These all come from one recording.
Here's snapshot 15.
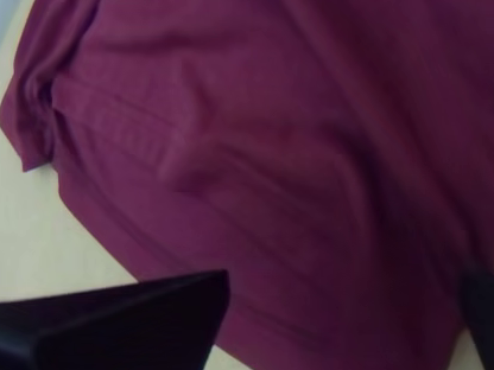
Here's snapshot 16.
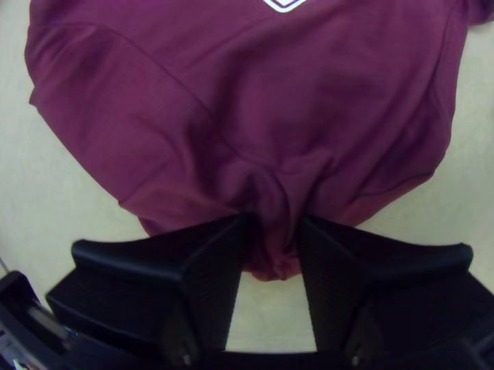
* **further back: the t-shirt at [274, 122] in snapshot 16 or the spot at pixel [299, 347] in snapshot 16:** The spot at pixel [299, 347] in snapshot 16.
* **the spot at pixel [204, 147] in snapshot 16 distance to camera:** 10.6 cm.
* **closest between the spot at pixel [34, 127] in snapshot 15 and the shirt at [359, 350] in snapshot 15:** The shirt at [359, 350] in snapshot 15.
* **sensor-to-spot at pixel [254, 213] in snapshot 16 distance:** 10.7 cm.
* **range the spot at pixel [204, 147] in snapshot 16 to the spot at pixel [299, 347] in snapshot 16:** 15.3 cm.
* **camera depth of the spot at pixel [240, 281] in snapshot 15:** 15.6 cm.
